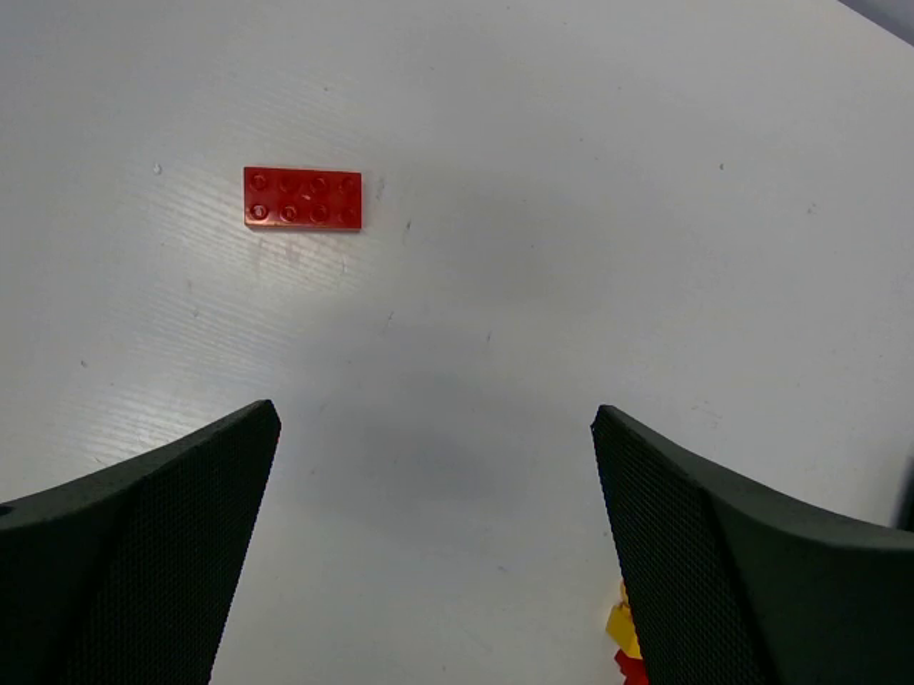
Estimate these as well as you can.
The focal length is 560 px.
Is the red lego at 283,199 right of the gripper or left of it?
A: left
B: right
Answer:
A: left
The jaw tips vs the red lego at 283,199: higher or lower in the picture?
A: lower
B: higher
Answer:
A: lower
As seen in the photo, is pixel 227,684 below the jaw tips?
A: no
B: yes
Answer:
B: yes
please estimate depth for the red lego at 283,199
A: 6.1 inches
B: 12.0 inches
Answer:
B: 12.0 inches
